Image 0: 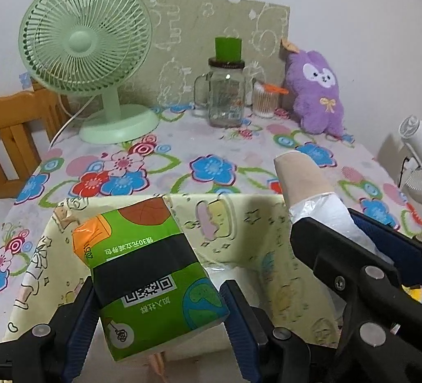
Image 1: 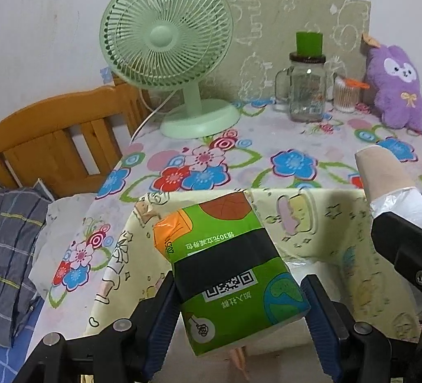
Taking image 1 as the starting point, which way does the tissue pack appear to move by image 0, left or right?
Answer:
left
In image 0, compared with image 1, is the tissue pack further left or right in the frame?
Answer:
left
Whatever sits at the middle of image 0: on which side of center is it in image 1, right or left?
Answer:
right
